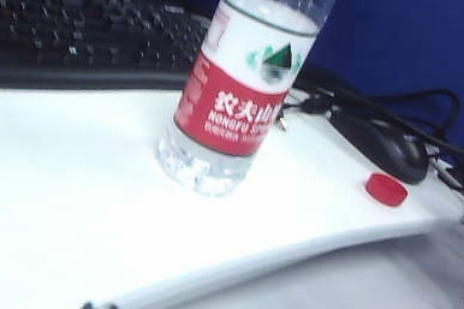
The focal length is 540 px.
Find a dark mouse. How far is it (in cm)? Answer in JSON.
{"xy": [396, 153], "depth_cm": 50.2}
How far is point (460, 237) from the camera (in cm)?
55.6
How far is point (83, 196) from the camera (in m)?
0.316
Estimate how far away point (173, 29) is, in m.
0.564
